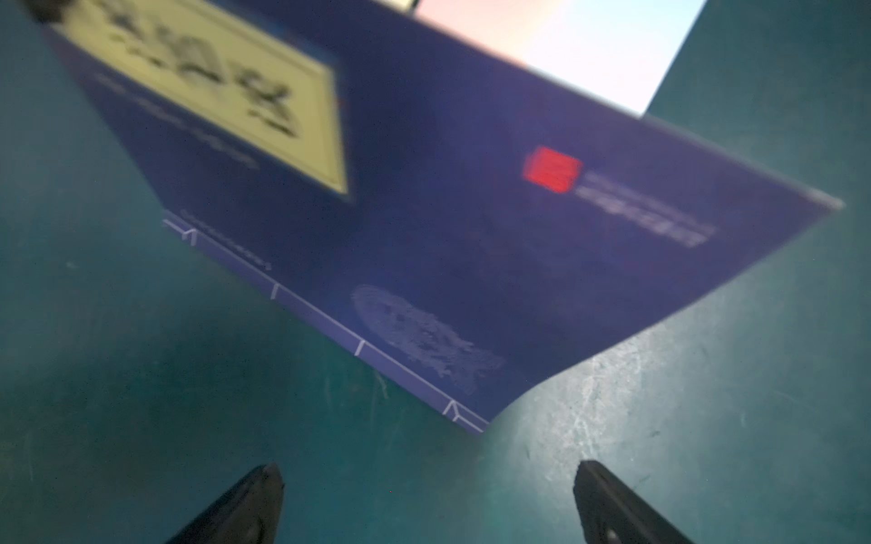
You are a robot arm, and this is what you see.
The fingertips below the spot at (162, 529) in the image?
No
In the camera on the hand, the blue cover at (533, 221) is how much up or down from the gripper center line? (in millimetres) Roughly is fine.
Up 71 mm
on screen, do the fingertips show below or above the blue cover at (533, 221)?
Below
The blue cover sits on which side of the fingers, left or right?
Right
